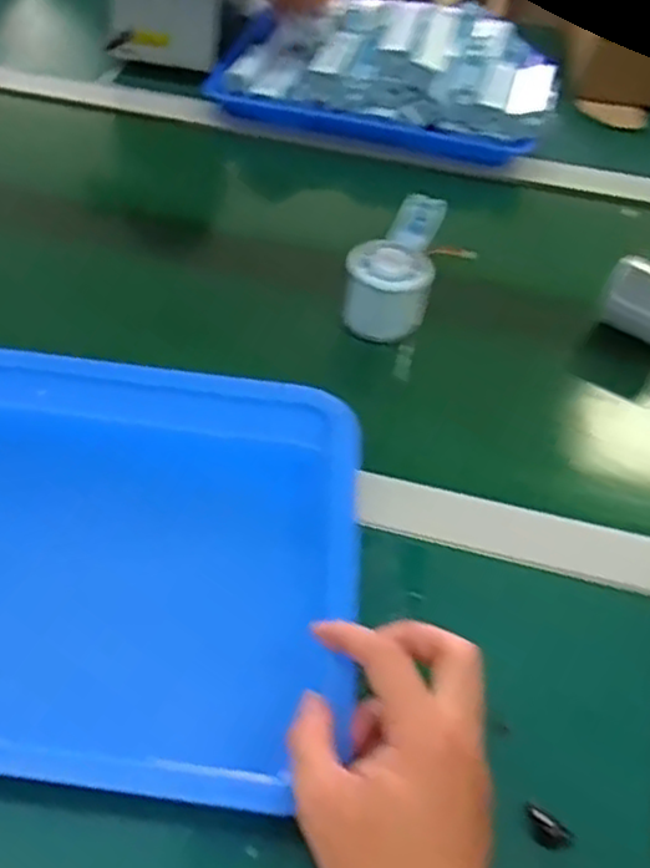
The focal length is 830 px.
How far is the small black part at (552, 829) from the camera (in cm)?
40.3
